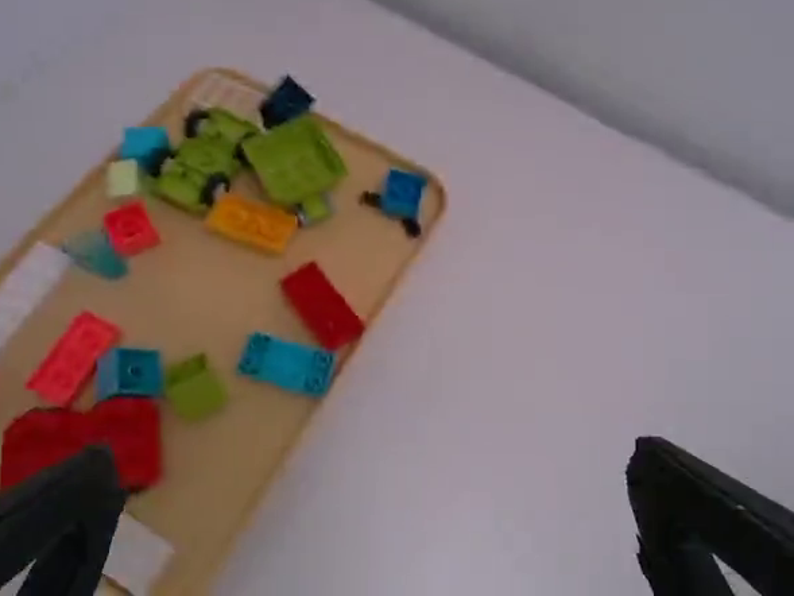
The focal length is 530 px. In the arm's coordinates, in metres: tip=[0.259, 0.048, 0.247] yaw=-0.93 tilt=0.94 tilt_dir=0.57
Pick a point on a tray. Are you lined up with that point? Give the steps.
Tray: pixel (221, 302)
Spot straight below the gripper: (336, 527)
Error right in the image ≈ -0.094 m
Error up in the image ≈ 0.157 m
Image right, in the arm's axes = (cos(yaw), sin(yaw)) = (cos(-0.93), sin(-0.93)) = (0.598, -0.802)
Image up, in the arm's axes = (-sin(yaw), cos(yaw)) = (0.802, 0.598)
Move = error right × image right + error up × image up = -0.094 × (0.598, -0.802) + 0.157 × (0.802, 0.598) = (0.070, 0.169) m
New position = tip + move = (0.259, 0.048) + (0.070, 0.169) = (0.329, 0.217) m
Distance to move = √(0.070² + 0.169²) = 0.183 m
Lined up (within 0.02 m)? 0.183 ≥ 0.02, so no
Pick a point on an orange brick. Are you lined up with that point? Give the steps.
Orange brick: pixel (252, 224)
Spot straight below the gripper: (336, 527)
Error right in the image ≈ -0.074 m
Error up in the image ≈ 0.216 m
Image right, in the arm's axes = (cos(yaw), sin(yaw)) = (cos(-0.93), sin(-0.93)) = (0.598, -0.802)
Image up, in the arm's axes = (-sin(yaw), cos(yaw)) = (0.802, 0.598)
Move = error right × image right + error up × image up = -0.074 × (0.598, -0.802) + 0.216 × (0.802, 0.598) = (0.129, 0.189) m
New position = tip + move = (0.259, 0.048) + (0.129, 0.189) = (0.388, 0.237) m
Distance to move = √(0.129² + 0.189²) = 0.229 m
Lined up (within 0.02 m)? 0.229 ≥ 0.02, so no
